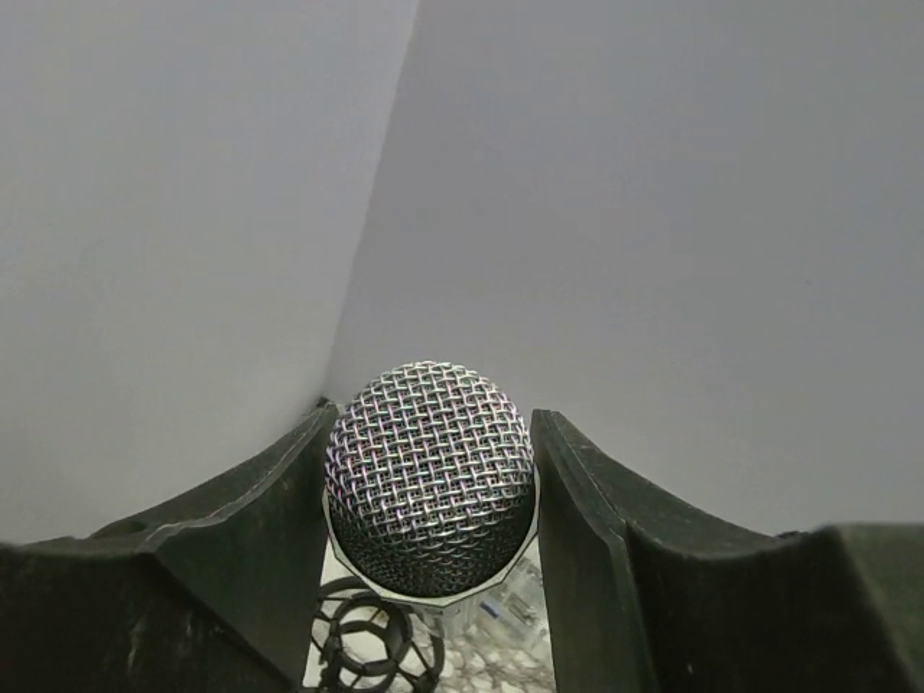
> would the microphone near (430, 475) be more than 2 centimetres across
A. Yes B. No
A. Yes
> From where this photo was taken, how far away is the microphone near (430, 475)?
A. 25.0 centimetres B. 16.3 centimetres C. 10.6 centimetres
C. 10.6 centimetres
